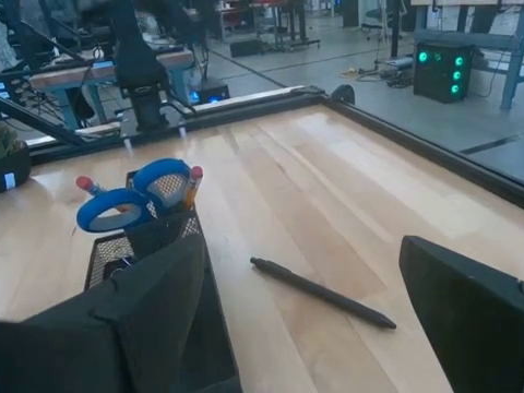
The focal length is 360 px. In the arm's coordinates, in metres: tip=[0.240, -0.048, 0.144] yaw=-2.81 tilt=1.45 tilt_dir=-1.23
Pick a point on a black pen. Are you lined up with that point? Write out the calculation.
Black pen: at (323, 294)
Spot straight below the gripper: below the image
Gap right in the image ≈ 0.013 m
Gap up in the image ≈ 0.143 m
Image right, in the arm's axes = (cos(yaw), sin(yaw)) = (cos(-2.81), sin(-2.81)) = (-0.946, -0.326)
Image up, in the arm's axes = (-sin(yaw), cos(yaw)) = (0.326, -0.946)
Move = gap right × image right + gap up × image up = 0.013 × (-0.946, -0.326) + 0.143 × (0.326, -0.946) = (0.034, -0.140) m
Target = tip + move = (0.240, -0.048) + (0.034, -0.140) = (0.274, -0.188) m
Length of the move = √(0.034² + (-0.140)²) = 0.144 m
Lined up (within 0.02 m)? 0.144 ≥ 0.02, so no
